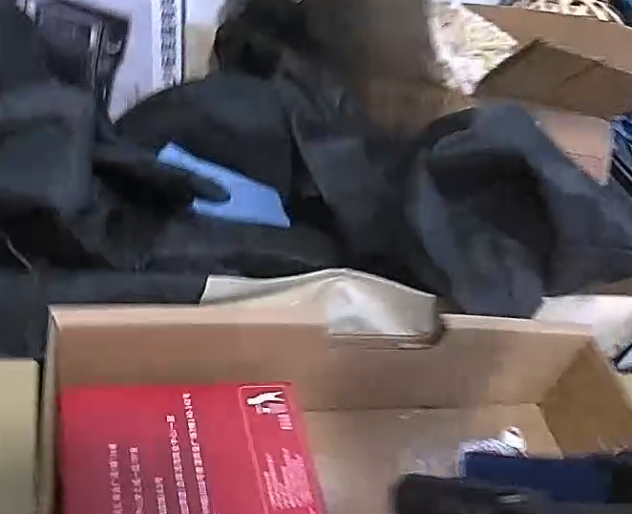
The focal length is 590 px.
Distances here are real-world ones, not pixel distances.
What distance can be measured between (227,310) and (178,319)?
0.022m

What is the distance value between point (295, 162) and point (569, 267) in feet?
0.885

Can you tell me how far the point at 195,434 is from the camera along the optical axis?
0.737 ft

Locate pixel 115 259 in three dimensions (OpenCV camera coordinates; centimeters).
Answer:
(-12.3, 0.0, 35.3)

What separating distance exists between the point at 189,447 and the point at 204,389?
0.031 metres

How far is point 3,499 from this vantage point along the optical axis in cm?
21.0

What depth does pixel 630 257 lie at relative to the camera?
1.286 ft

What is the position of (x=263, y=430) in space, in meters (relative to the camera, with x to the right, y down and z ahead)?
(-0.021, 0.072, 0.238)

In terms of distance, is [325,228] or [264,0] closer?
[325,228]

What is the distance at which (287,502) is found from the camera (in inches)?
8.48

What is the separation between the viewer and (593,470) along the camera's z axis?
17.7 centimetres

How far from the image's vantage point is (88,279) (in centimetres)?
31.5

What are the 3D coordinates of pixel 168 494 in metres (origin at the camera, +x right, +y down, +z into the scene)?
(-0.053, 0.088, 0.201)

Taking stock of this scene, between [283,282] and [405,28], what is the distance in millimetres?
298

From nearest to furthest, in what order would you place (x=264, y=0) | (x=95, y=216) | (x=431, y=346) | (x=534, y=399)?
(x=431, y=346)
(x=95, y=216)
(x=534, y=399)
(x=264, y=0)

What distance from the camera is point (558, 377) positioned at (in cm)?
35.0

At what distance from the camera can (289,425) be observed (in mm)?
244

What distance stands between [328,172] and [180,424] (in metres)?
0.350

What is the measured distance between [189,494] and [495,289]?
251mm

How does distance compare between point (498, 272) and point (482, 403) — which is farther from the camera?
point (498, 272)

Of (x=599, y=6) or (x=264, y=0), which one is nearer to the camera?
(x=264, y=0)

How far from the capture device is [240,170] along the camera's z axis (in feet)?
1.809

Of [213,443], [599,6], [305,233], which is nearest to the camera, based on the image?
[213,443]
